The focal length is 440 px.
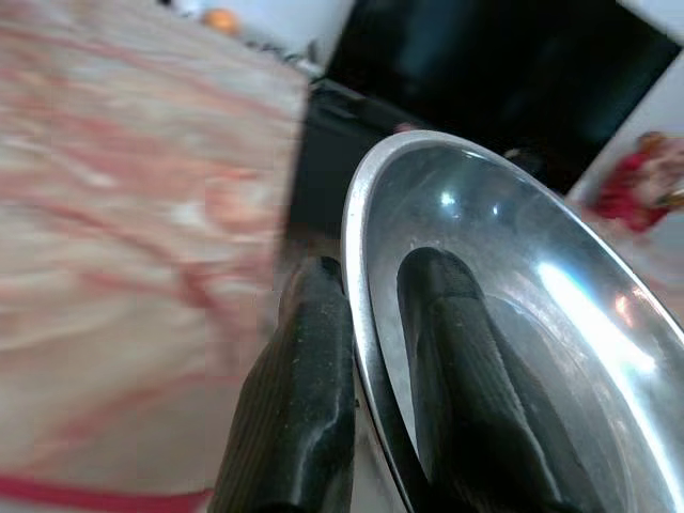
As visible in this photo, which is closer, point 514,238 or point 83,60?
point 514,238

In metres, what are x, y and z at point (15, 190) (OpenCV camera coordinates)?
(-0.190, -0.037, 0.245)

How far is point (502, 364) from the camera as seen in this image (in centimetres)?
6.3

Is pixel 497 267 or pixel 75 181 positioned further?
pixel 75 181

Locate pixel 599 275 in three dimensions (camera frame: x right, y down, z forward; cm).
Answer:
(11.7, 0.9, 20.1)

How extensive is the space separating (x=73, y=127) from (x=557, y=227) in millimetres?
340

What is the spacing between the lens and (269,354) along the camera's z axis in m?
0.066

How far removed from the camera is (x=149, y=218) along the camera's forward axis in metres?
0.276

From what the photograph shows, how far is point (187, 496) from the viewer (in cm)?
15.8

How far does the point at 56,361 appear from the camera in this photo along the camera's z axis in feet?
0.580

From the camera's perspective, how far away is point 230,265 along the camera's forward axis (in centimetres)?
27.4

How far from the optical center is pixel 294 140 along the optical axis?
0.507 meters

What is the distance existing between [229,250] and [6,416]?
15.2 centimetres

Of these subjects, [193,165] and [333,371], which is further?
[193,165]

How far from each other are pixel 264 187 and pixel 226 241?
0.324 ft

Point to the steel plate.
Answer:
(502,322)

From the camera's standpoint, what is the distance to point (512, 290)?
19.3 centimetres

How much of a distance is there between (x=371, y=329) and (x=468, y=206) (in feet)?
0.385
